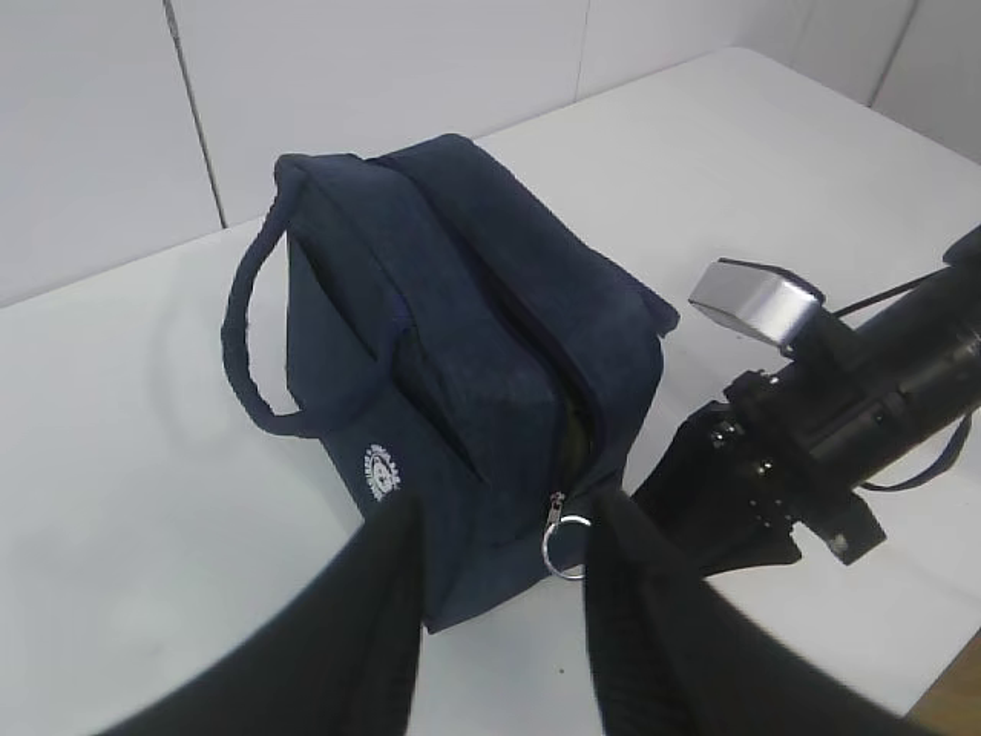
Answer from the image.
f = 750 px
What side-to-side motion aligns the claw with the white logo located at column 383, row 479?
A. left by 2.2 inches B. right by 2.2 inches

A

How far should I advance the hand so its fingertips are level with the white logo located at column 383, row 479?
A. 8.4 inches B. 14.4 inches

A

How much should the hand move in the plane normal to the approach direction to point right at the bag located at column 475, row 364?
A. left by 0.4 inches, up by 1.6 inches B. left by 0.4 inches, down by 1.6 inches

B

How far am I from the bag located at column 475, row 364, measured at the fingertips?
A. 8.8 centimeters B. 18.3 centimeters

B

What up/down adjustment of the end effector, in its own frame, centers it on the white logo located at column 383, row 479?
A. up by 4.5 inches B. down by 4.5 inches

B

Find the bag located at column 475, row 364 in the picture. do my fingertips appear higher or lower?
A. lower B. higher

A

